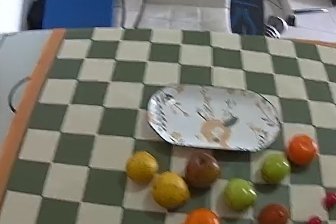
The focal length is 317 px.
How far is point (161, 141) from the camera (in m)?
0.630
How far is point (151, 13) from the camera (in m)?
1.340
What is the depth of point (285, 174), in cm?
53.8
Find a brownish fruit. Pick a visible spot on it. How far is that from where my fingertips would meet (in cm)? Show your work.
Where the fingertips would meet: pixel (141, 220), depth ≈ 13.1 cm
Brownish fruit: pixel (201, 168), depth ≈ 53.1 cm
Forward = object depth - fingertip depth = 53.1 - 13.1 = 40.0 cm
Right of the fingertips ≈ 10.2 cm
Down from the fingertips ≈ 1.7 cm
Total distance = √(forward² + right² + down²) = √(40.0² + 10.2² + 1.7²) = 41.3 cm
